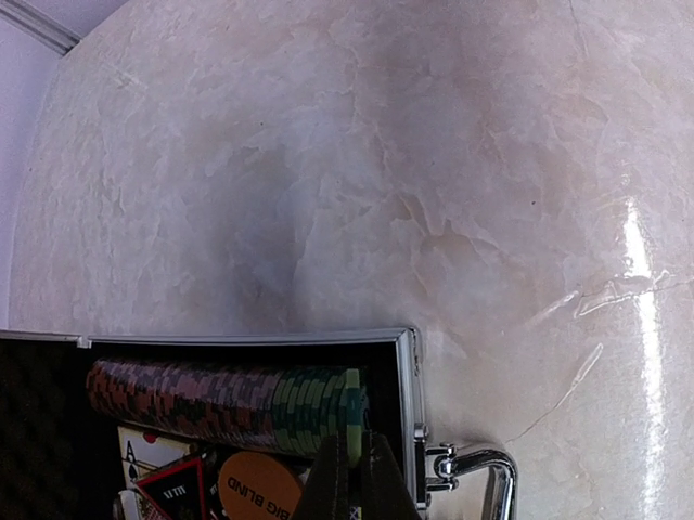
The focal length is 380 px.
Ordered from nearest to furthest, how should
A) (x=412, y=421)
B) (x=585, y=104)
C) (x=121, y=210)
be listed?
(x=412, y=421)
(x=585, y=104)
(x=121, y=210)

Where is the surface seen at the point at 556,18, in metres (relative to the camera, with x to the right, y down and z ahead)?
(0.117, -0.136, 0.163)

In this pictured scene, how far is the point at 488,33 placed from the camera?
17.6 cm

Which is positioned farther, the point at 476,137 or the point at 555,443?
the point at 476,137

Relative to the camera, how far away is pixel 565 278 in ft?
0.478

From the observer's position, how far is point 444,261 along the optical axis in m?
0.167

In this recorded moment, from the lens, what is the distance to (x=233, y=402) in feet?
0.471

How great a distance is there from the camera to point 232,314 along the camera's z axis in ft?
0.668

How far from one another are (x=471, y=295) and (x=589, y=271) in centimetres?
5.4

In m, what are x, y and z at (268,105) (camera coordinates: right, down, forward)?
(-0.050, -0.096, 0.222)

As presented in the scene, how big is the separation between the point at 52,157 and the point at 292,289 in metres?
0.376

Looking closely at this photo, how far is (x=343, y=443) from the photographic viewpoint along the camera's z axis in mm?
85

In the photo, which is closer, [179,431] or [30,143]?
[179,431]

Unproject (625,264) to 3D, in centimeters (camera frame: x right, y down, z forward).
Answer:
(12.0, 0.2, 13.6)

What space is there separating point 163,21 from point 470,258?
0.368m

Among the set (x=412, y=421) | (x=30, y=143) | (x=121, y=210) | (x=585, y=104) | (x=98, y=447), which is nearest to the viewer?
(x=412, y=421)

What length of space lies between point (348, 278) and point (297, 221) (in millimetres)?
43

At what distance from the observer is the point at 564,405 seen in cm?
13.6

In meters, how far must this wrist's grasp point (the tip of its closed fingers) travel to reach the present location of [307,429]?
0.040

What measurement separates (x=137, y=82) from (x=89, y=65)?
16.0 cm

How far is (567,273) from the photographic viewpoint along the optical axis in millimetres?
146

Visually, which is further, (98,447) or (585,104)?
(98,447)

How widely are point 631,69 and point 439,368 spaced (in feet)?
0.600

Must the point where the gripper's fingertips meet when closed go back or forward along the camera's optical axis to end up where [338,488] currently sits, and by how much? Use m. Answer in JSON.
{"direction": "back", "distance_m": 0.027}

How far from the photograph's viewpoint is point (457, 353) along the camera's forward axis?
0.158 metres

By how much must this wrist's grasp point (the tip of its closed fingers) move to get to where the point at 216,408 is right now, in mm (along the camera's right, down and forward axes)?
(-56, 11, 51)

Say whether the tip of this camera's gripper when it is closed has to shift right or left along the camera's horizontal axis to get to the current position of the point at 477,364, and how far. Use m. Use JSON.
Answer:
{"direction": "right", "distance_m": 0.054}
